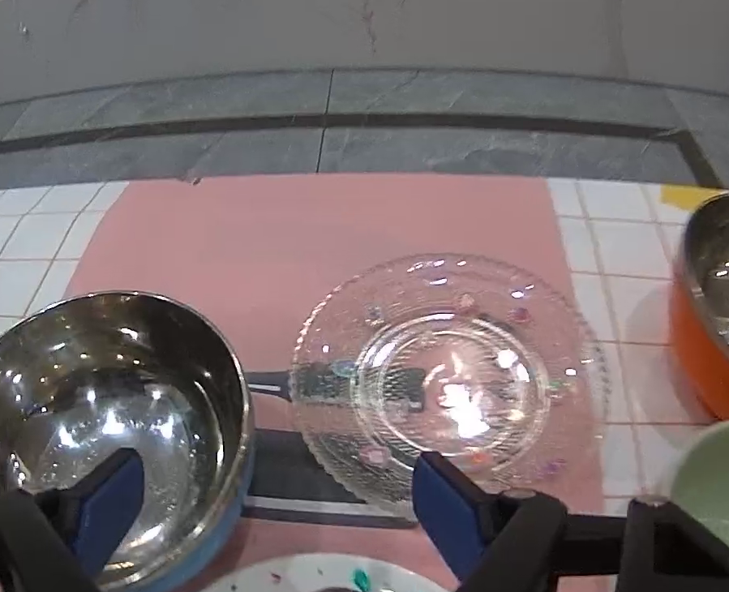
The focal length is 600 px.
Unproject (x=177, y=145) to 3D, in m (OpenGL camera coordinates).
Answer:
(-0.375, 0.310, -1.171)

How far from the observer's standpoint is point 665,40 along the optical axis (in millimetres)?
1216

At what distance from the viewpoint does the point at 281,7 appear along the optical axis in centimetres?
122.8

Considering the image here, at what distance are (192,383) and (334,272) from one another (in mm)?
132

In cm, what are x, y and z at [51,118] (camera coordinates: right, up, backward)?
(-75.2, 44.5, -129.9)

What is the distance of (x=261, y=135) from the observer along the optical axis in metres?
1.178

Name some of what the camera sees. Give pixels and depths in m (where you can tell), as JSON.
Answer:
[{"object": "white painted plate", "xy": [329, 584], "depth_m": 0.215}, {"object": "clear glass plate", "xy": [448, 383]}]

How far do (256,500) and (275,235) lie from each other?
0.170 metres

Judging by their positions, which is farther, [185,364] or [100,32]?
[100,32]

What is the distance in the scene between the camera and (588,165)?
1.087m

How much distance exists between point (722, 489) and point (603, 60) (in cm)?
130.8

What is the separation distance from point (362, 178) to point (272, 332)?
13.8 cm

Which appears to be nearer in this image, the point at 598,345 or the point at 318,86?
the point at 598,345

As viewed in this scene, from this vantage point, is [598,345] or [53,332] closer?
[53,332]

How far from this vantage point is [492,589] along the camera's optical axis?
6.7 centimetres

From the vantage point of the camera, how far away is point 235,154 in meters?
1.139

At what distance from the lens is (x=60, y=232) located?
0.374 metres

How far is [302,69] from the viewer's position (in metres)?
1.346
